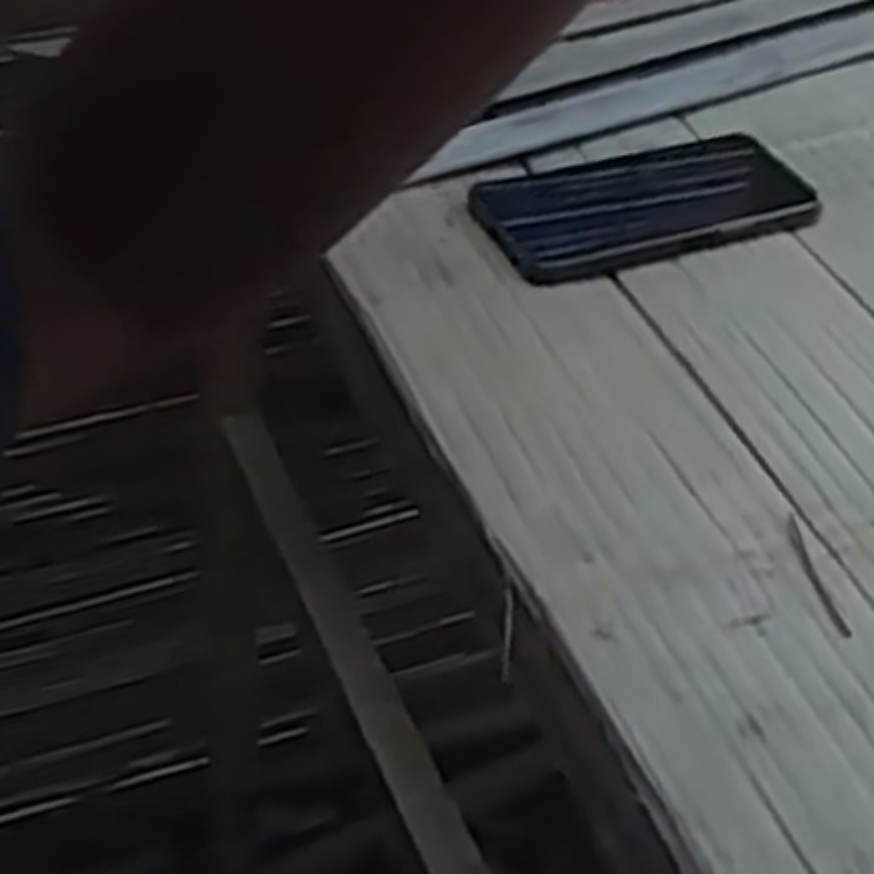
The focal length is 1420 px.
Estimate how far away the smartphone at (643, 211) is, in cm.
71.8
